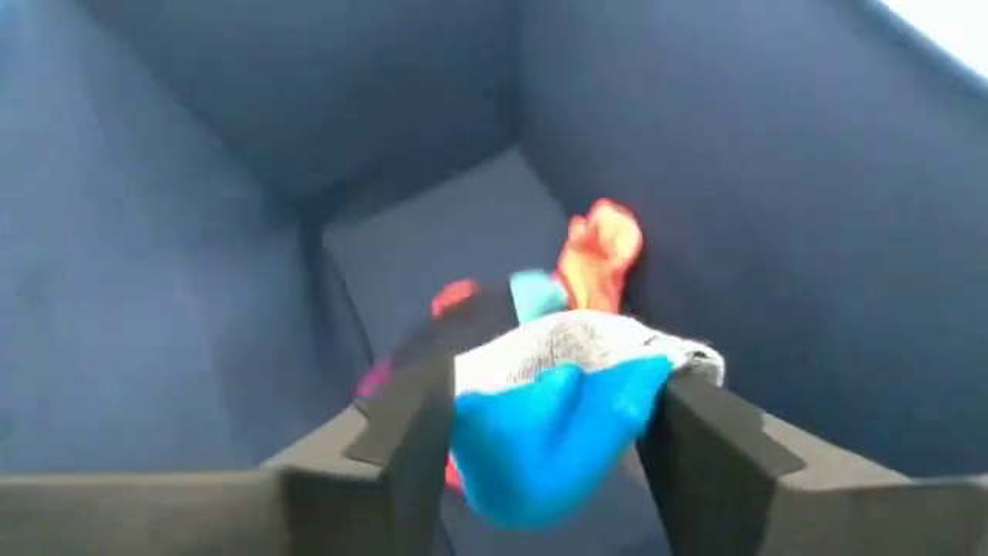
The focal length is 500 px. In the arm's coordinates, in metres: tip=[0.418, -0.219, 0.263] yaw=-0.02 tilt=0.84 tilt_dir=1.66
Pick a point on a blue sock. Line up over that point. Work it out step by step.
Blue sock: pixel (542, 425)
Spot straight below the gripper: (544, 367)
Offset right in the picture ≈ 0.000 m
Offset up in the picture ≈ -0.016 m
Picture right, in the arm's axes = (cos(yaw), sin(yaw)) = (cos(-0.02), sin(-0.02)) = (1.000, -0.020)
Picture up, in the arm's axes = (-sin(yaw), cos(yaw)) = (0.020, 1.000)
Move = offset right × picture right + offset up × picture up = 0.000 × (1.000, -0.020) + (-0.016) × (0.020, 1.000) = (0.000, -0.016) m
Target = tip + move = (0.418, -0.219) + (0.000, -0.016) = (0.418, -0.235) m
Distance to move = √(0.000² + (-0.016)²) = 0.016 m
Lined up already (within 0.02 m)? 0.016 < 0.02, so yes
